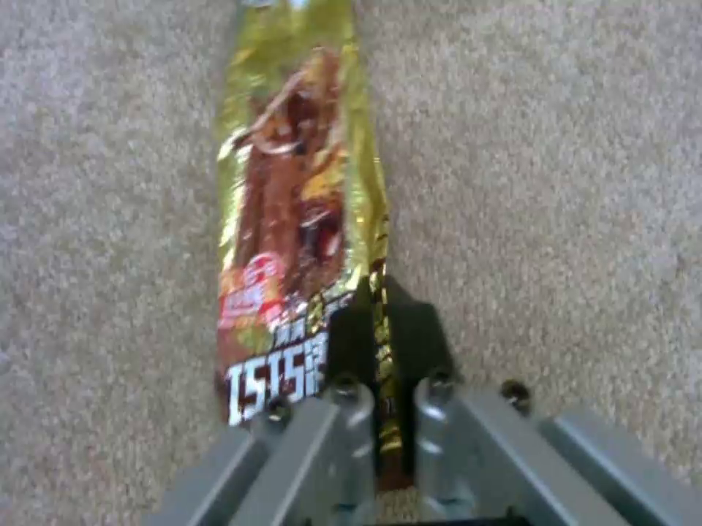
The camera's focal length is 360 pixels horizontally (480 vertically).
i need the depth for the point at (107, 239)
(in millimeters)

139

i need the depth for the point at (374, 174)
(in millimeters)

138

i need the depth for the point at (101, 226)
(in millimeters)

141

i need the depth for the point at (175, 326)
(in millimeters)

130

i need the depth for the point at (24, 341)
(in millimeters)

127

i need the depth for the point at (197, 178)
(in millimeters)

149

